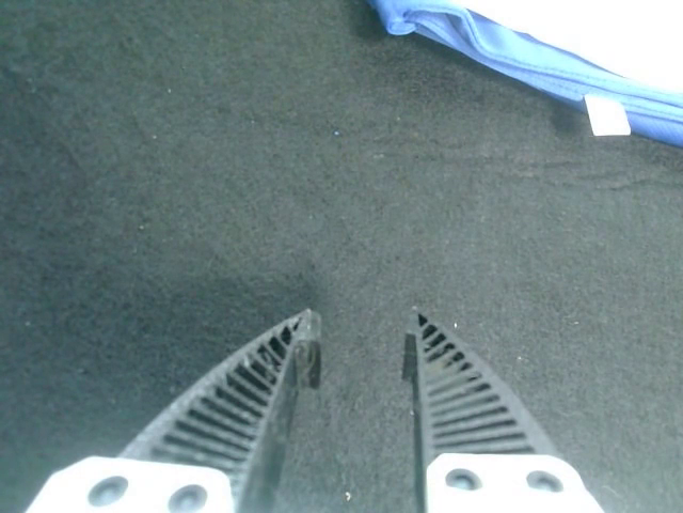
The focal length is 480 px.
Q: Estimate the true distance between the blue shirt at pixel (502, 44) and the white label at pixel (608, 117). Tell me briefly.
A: Around 57 millimeters, point to point.
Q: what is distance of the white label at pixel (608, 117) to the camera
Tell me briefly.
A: 206 millimeters or so.
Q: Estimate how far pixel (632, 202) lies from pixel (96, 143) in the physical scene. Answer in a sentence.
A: It's about 218 millimeters.
